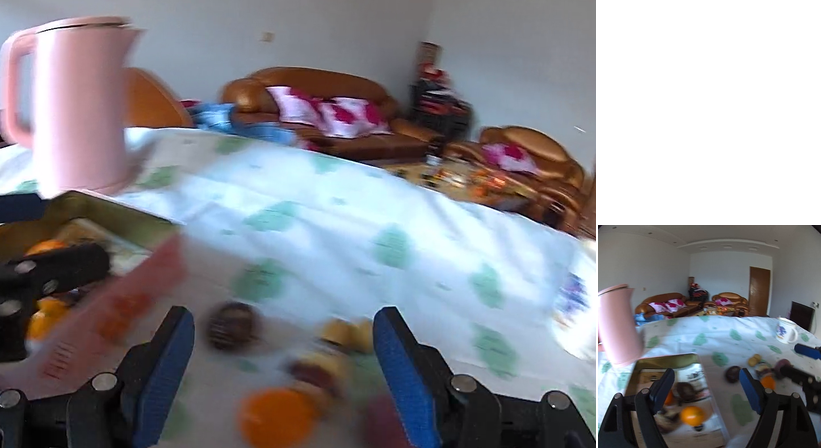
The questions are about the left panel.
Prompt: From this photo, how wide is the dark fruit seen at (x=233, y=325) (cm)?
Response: My estimate is 3.8 cm.

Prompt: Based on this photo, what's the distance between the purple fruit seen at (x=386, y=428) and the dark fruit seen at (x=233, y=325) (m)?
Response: 0.118 m or so.

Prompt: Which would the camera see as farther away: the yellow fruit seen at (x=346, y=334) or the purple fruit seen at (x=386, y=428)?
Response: The yellow fruit lies farther out.

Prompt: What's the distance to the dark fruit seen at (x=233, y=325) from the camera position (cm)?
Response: That's 22.3 cm.

